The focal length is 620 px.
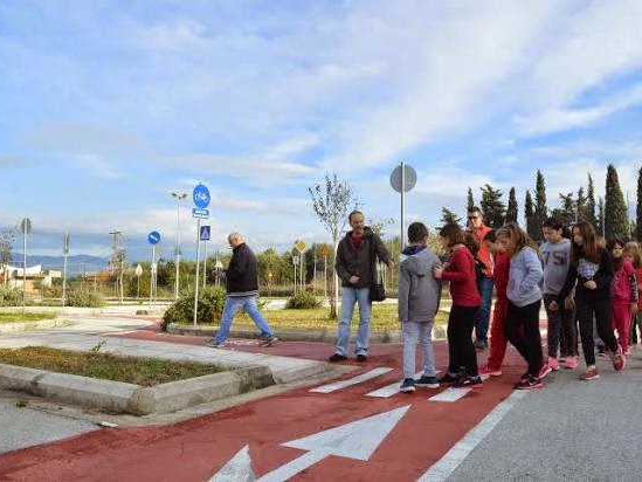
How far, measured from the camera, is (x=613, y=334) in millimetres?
7351

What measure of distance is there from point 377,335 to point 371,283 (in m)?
2.83

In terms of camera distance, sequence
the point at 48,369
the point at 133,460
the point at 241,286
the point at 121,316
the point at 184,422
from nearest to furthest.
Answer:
the point at 133,460, the point at 184,422, the point at 48,369, the point at 241,286, the point at 121,316

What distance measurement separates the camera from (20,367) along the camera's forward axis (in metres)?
6.91

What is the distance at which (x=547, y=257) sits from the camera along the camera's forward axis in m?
7.60

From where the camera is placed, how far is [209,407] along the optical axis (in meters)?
5.87

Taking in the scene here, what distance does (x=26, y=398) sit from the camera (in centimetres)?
615

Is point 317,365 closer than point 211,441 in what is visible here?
No

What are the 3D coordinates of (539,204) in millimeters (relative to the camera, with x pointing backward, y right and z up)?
(-75393, 26702, 4492)

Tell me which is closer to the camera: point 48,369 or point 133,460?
point 133,460

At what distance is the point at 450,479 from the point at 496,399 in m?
2.41

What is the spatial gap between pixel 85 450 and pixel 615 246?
706cm

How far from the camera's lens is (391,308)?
17751 millimetres

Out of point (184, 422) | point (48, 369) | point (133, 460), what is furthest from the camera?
point (48, 369)

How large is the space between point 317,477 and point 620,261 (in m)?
6.19

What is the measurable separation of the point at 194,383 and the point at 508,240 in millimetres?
3642

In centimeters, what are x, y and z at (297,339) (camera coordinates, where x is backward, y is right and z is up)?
(-1109, -42, -176)

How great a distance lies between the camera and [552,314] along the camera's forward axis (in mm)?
7522

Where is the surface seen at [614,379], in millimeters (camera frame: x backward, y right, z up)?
(-6812, 3244, -1532)

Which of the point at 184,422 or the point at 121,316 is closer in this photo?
the point at 184,422

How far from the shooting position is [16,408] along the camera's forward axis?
18.4 feet

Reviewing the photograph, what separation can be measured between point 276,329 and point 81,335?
12.0 feet

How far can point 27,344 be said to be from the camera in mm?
9668
